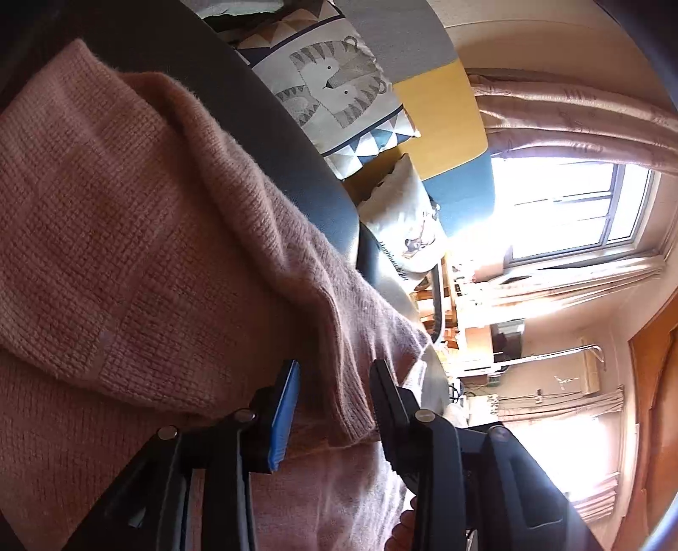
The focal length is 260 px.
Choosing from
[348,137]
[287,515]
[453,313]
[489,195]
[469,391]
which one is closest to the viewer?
[287,515]

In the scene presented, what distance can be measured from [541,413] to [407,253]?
2.765 meters

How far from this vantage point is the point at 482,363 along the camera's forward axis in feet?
6.487

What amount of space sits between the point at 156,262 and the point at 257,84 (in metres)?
0.222

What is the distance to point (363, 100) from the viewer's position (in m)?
0.526

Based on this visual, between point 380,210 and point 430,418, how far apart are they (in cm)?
75.9

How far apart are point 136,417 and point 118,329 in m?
0.039

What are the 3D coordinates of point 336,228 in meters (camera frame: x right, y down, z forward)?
(0.004, -0.078, 0.289)

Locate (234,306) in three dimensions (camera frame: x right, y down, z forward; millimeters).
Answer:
(-54, 5, 136)

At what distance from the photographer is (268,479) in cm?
12.6

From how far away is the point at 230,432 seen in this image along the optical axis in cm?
7.1

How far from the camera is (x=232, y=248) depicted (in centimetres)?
13.9

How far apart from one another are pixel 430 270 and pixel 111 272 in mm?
1111

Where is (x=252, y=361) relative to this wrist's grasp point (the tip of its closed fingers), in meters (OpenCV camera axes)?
(-0.046, 0.001, 0.009)

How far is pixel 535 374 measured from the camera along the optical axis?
2.250 m

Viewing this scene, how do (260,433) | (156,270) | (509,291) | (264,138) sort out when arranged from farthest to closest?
(509,291), (264,138), (156,270), (260,433)

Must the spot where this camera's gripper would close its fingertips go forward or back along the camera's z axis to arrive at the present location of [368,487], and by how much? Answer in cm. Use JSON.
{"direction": "forward", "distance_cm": 9.1}

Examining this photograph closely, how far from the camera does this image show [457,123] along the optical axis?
26.02 inches

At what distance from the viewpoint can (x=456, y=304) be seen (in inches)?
52.54

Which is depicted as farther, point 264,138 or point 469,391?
point 469,391

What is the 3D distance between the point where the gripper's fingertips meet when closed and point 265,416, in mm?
55

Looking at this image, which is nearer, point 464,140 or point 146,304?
point 146,304

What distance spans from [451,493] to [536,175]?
1.632 meters

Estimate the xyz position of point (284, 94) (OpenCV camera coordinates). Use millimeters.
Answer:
(-116, -486, 480)

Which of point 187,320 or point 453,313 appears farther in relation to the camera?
point 453,313

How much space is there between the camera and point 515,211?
1.262m

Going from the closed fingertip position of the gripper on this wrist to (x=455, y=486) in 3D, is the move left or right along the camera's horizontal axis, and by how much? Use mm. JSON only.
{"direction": "right", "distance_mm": 31}
